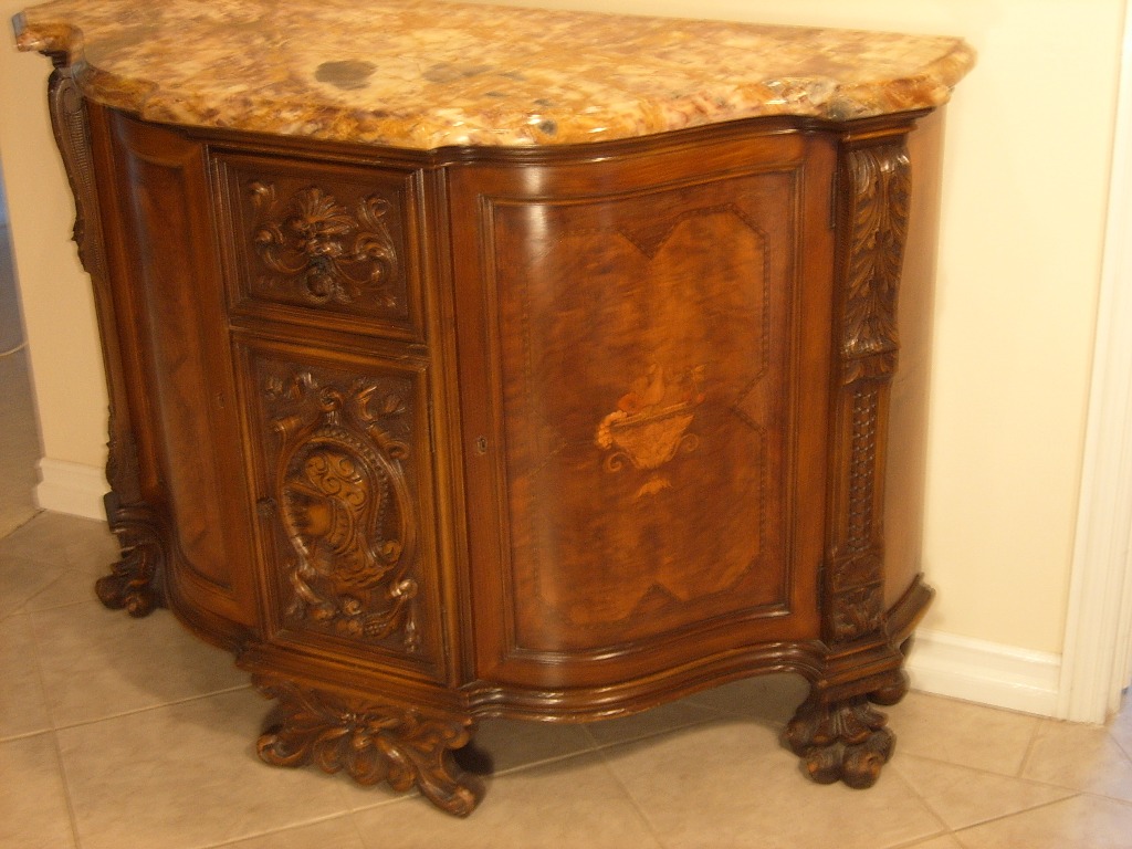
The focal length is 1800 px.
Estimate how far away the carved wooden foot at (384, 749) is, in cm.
229.3
